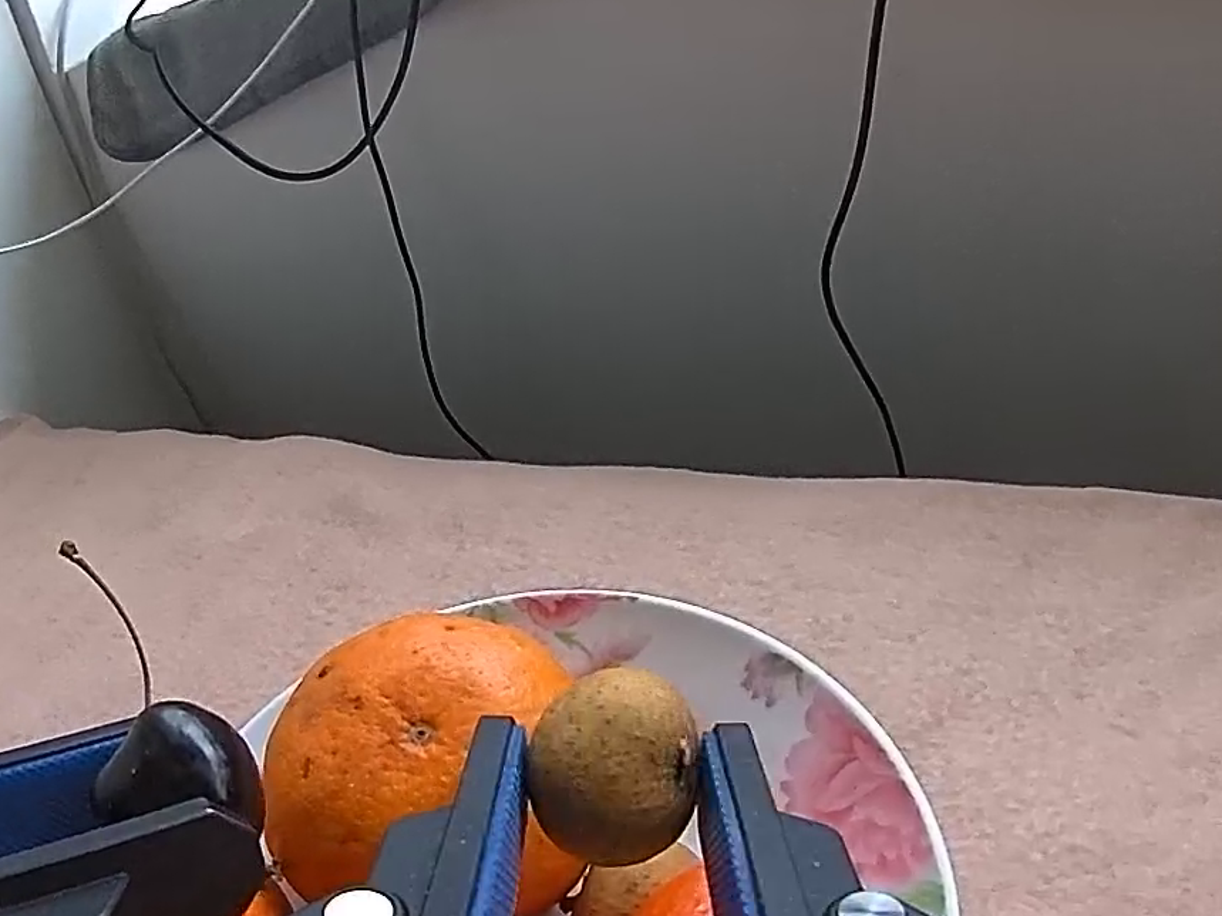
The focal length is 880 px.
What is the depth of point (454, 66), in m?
0.357
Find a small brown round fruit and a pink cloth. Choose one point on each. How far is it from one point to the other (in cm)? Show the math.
Small brown round fruit: at (613, 747), depth ≈ 11.2 cm
Pink cloth: at (1073, 709), depth ≈ 19.5 cm
Difference across the image ≈ 11.8 cm
Depth difference = 19.5 − 11.2 = 8.3 cm
Distance = √(difference across the image² + depth difference²) = √(11.8² + 8.3²) = 14.4 cm
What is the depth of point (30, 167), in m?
0.457
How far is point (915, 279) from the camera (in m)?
0.350
